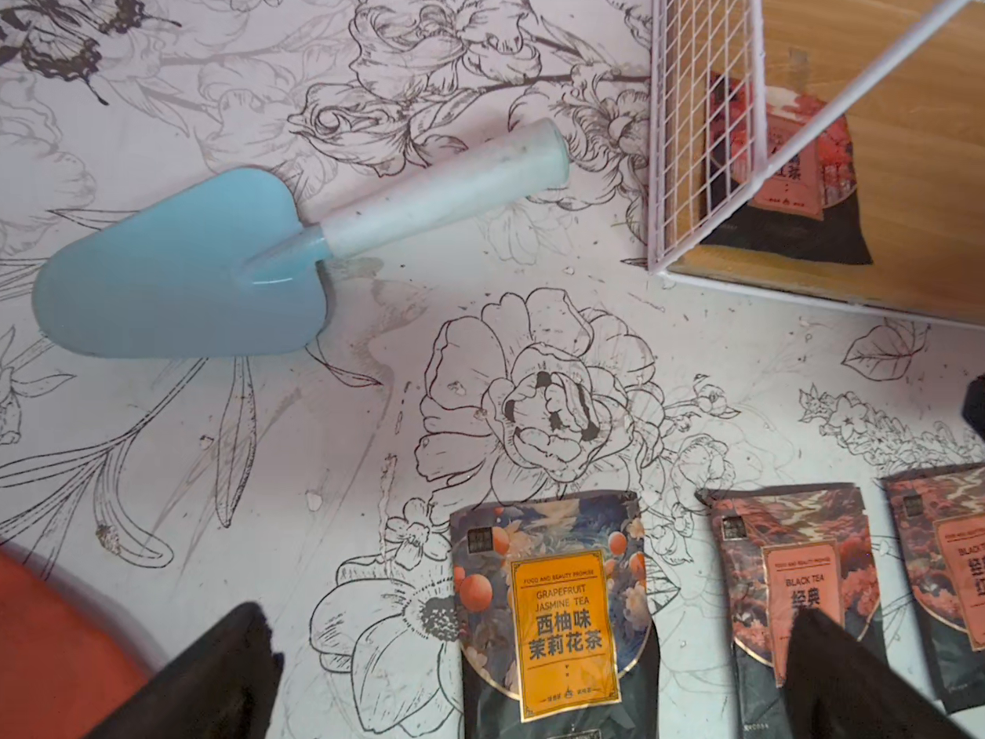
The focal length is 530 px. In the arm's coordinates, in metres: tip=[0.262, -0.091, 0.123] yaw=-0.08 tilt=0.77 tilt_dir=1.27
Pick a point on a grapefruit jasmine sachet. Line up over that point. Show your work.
Grapefruit jasmine sachet: pixel (556, 635)
Spot straight below the gripper: (470, 565)
Error right in the image ≈ 0.032 m
Error up in the image ≈ -0.023 m
Image right, in the arm's axes = (cos(yaw), sin(yaw)) = (cos(-0.08), sin(-0.08)) = (0.997, -0.080)
Image up, in the arm's axes = (-sin(yaw), cos(yaw)) = (0.080, 0.997)
Move = error right × image right + error up × image up = 0.032 × (0.997, -0.080) + (-0.023) × (0.080, 0.997) = (0.030, -0.025) m
Goal = tip + move = (0.262, -0.091) + (0.030, -0.025) = (0.292, -0.116) m
Length of the move = √(0.030² + (-0.025)²) = 0.039 m
Already lined up (within 0.02 m)? 0.039 ≥ 0.02, so no
